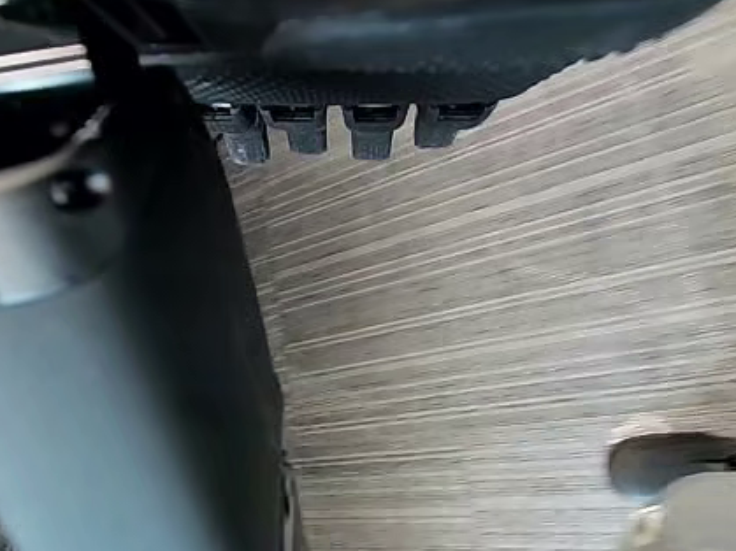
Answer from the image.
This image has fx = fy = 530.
Find which of the point at (324,409) and the point at (531,181) lies farther from the camera. Answer in a sentence.
Answer:
Of the point at (324,409) and the point at (531,181), the one farther from the camera is the point at (324,409).
Give me the depth of the point at (559,536). A rough figure will do. Tell me briefly.
Answer:
The depth of the point at (559,536) is 60 centimetres.
What is the distance between the camera and the point at (387,132)? A rough figure will do. Answer in a sentence.
Answer:
Seen from the camera, the point at (387,132) lies at a depth of 11 centimetres.
ok so the point at (16,253) and the point at (515,432), which one is further away from the camera in this shot
Answer in a sentence.
Answer:
Of the pair the point at (16,253) and the point at (515,432), the one farther out is the point at (515,432).
how far away is the point at (230,264) from the camera in this shot
A rough figure will do. Answer in a sentence.
Answer:
From where the picture was taken, the point at (230,264) is about 6 centimetres away.
Can you measure the point at (559,536) to the point at (230,264)? A rough figure will do. Answer in a sentence.
Answer:
The Euclidean distance from the point at (559,536) to the point at (230,264) measures 64 centimetres.
